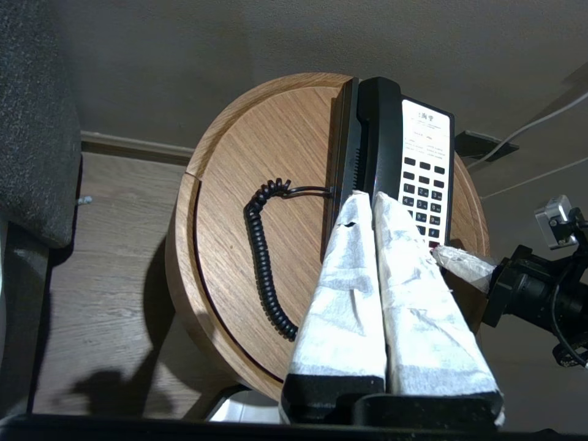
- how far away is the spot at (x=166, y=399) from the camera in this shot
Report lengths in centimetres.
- approx. 90.7 cm
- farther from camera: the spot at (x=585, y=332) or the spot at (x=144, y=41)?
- the spot at (x=144, y=41)
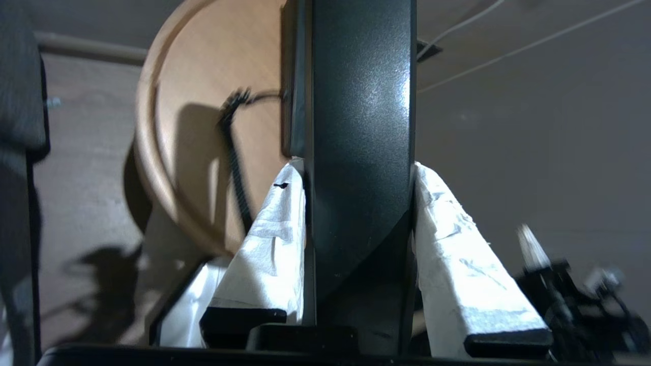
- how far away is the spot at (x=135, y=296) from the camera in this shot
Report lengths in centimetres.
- approx. 84.9 cm
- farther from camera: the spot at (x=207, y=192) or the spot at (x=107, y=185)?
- the spot at (x=107, y=185)
